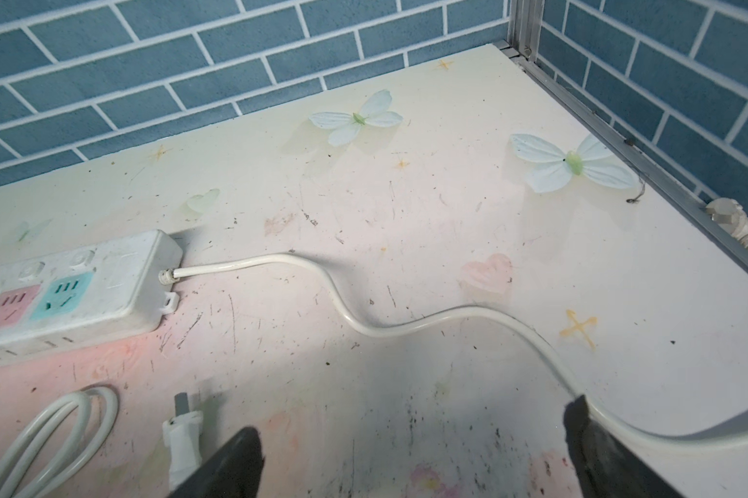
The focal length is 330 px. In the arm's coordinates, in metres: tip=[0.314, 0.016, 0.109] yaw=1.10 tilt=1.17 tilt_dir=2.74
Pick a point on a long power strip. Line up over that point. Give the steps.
Long power strip: at (87, 296)
Spot straight below the gripper: (444, 484)
Gap right in the image ≈ -0.255 m
Gap up in the image ≈ 0.107 m
Image right, in the arm's axes = (cos(yaw), sin(yaw)) = (cos(1.10), sin(1.10)) = (0.454, 0.891)
Image up, in the arm's axes = (-sin(yaw), cos(yaw)) = (-0.891, 0.454)
Move = gap right × image right + gap up × image up = -0.255 × (0.454, 0.891) + 0.107 × (-0.891, 0.454) = (-0.211, -0.179) m
New position = tip + move = (0.314, 0.016) + (-0.211, -0.179) = (0.103, -0.163) m
Distance to move = √((-0.211)² + (-0.179)²) = 0.277 m
Lined up to begin with (within 0.02 m)? 0.277 ≥ 0.02, so no
